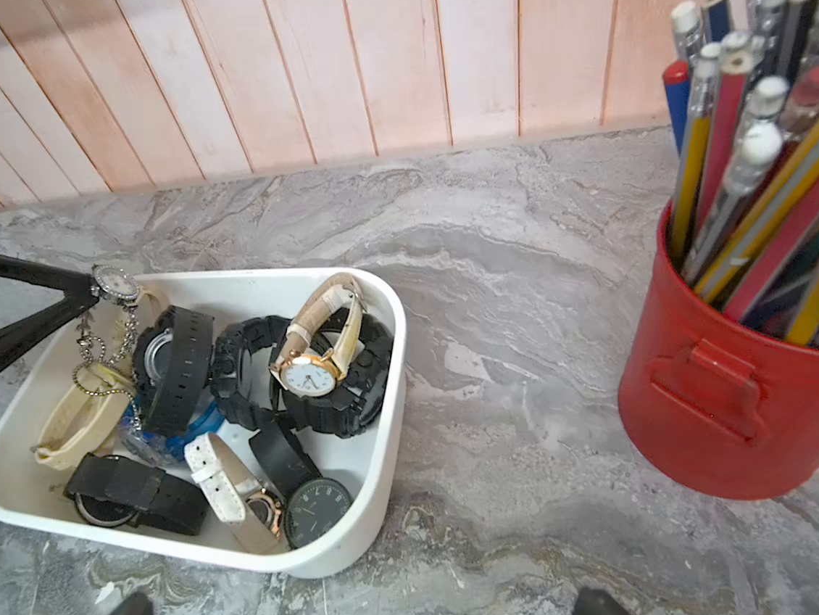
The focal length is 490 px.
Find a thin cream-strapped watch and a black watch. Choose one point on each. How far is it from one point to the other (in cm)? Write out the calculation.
Thin cream-strapped watch: at (309, 374), depth: about 26.4 cm
Black watch: at (174, 344), depth: about 27.7 cm
Gap in the image plane: about 7.9 cm
Depth gap = 27.7 - 26.4 = 1.3 cm
Straight-line distance = sqrt(gap in the image plane^2 + depth gap^2) = sqrt(7.9^2 + 1.3^2) = 8.0 cm
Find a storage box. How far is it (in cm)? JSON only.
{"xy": [19, 489], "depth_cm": 29.1}
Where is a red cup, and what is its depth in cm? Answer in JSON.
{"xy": [739, 407], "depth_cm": 18.5}
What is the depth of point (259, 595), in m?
0.272
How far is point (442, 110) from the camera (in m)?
0.453
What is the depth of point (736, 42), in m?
0.131
